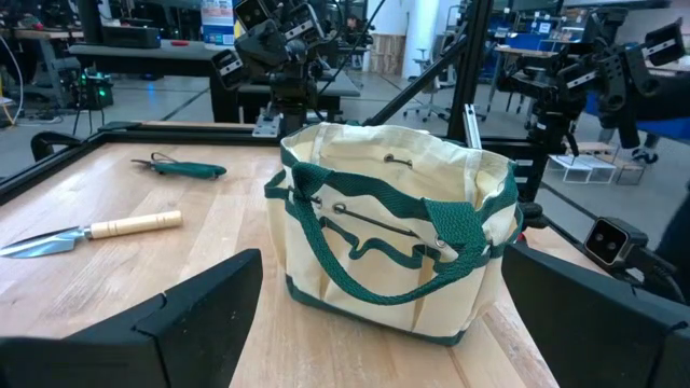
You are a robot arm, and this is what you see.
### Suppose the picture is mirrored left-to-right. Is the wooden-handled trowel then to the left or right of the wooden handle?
Right.

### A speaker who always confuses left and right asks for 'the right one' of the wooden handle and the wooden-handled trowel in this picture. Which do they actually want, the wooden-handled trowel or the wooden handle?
The wooden-handled trowel.

